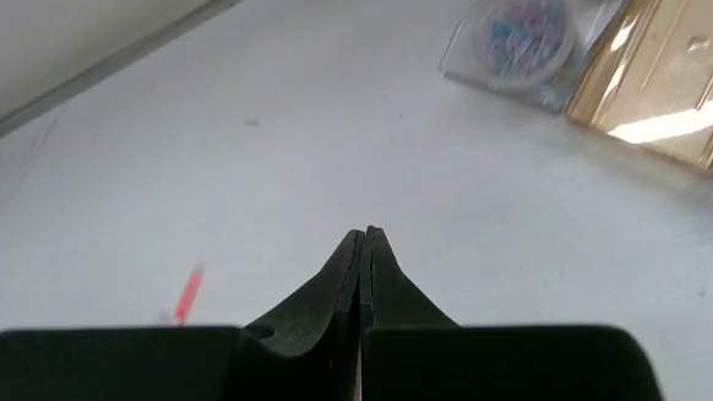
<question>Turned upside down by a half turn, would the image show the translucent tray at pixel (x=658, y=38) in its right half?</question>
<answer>no</answer>
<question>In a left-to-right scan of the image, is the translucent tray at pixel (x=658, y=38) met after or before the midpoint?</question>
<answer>after</answer>
